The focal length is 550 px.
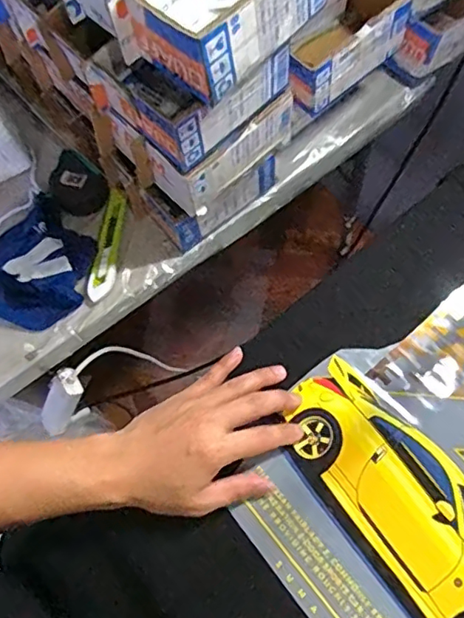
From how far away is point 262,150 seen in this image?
631mm

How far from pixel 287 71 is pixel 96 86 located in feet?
0.65

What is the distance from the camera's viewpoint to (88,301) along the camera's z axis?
70.3 centimetres

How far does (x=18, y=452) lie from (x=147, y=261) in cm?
36.4

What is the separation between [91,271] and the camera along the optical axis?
2.311 feet

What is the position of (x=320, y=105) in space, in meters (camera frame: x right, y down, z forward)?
(0.108, -0.248, 0.669)

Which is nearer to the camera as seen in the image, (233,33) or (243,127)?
(233,33)

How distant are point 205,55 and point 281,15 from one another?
91 mm

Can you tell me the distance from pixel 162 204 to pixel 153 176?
0.06m

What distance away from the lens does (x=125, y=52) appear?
1.643 ft

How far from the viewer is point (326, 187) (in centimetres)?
146.0

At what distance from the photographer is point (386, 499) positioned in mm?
467

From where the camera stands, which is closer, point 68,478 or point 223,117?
point 68,478

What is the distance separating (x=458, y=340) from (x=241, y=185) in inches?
12.46

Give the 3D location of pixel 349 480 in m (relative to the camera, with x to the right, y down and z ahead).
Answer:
(0.102, 0.148, 0.475)

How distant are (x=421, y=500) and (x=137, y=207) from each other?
49.0 centimetres

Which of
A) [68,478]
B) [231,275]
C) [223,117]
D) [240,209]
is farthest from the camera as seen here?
[231,275]

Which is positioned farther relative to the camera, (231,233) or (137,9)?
(231,233)

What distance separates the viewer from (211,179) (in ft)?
1.97

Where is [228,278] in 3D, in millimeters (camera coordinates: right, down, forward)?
(-9, -84, 1532)

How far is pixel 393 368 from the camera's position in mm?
502

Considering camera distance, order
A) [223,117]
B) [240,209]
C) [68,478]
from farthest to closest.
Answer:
[240,209]
[223,117]
[68,478]

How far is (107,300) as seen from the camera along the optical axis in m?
0.71
